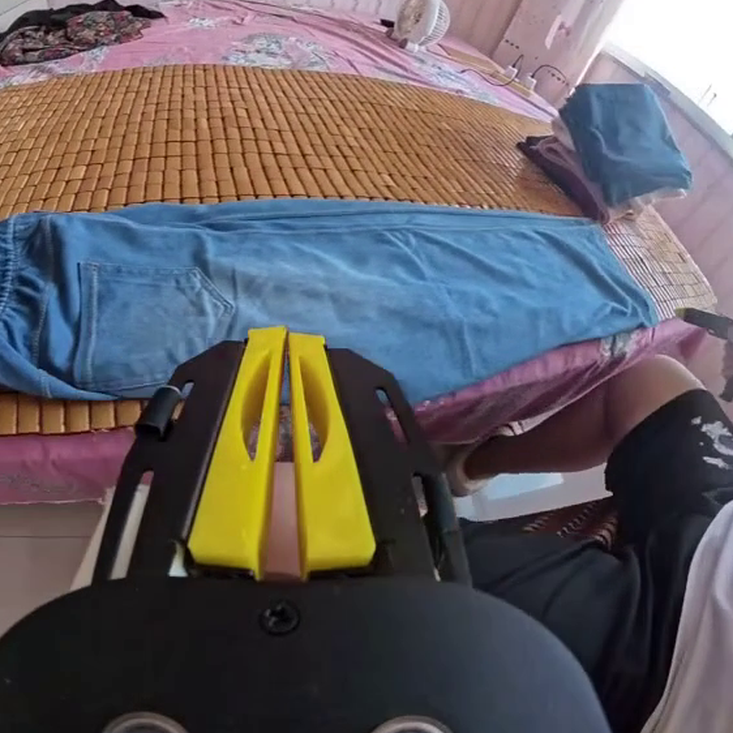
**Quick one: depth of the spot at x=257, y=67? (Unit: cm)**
74.2cm.

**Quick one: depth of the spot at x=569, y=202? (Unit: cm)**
80.1cm.

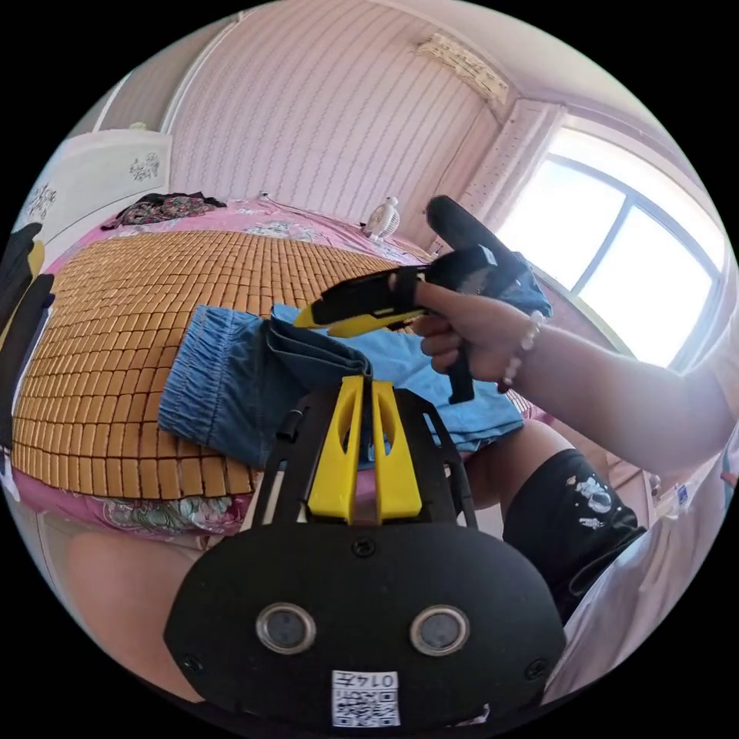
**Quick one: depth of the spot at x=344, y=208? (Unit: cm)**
170.1cm.

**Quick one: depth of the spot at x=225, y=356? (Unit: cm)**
22.6cm.

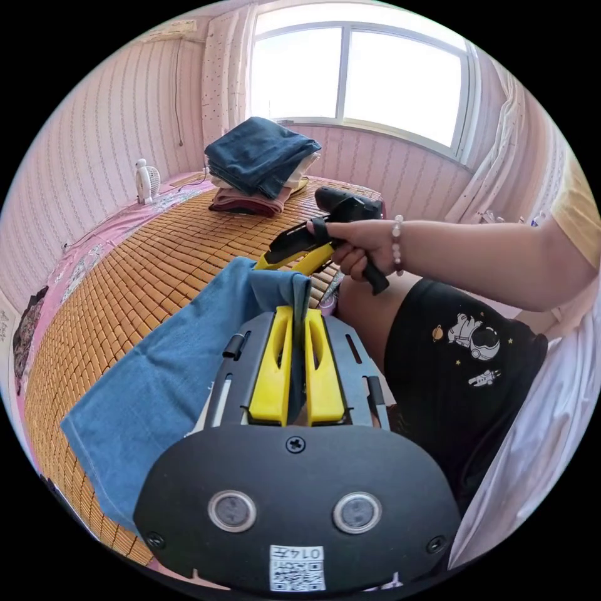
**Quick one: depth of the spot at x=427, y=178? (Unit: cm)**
99.1cm.

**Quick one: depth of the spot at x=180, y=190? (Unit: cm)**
88.5cm.

